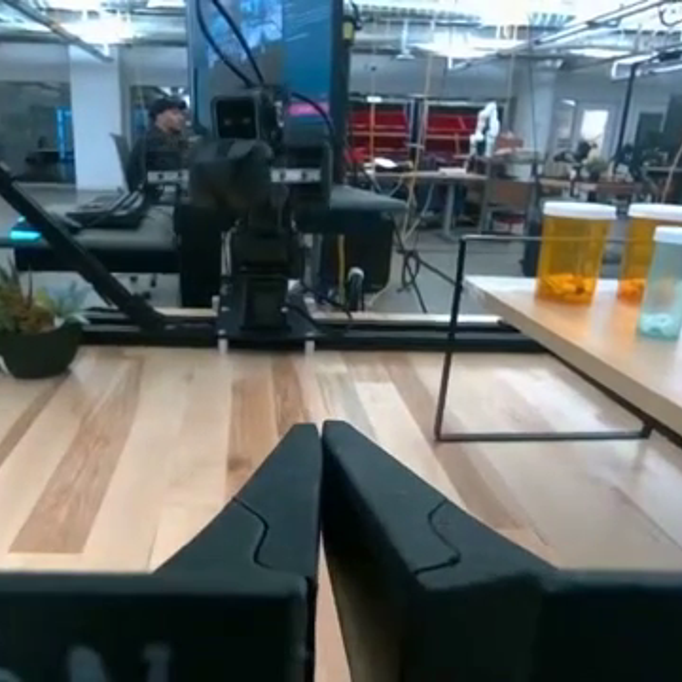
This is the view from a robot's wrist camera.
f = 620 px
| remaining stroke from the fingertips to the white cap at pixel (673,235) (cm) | 29.0 |
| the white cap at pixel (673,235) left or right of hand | right |
